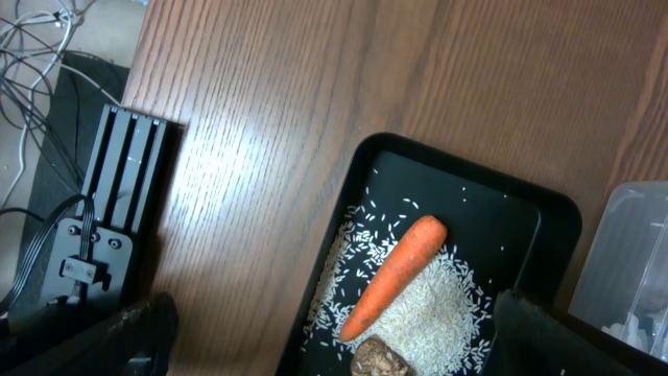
So the gripper opens to 1cm. Is the carrot narrow enough for it?
Options: Yes | No
No
To get the black tray at (514, 215) to the horizontal middle of the wrist-camera image, which way does it need to be moved sideways?
Options: right | left
left
How do I get the carrot at (415, 250) to the location of the black tray at (514, 215)? Answer in camera directions: left/right, up/down, forward/back.
Options: 9cm to the right, 3cm up, 2cm forward | 9cm to the right, 3cm down, 2cm forward | 9cm to the left, 3cm up, 2cm forward | 9cm to the left, 3cm down, 2cm forward
9cm to the right, 3cm up, 2cm forward
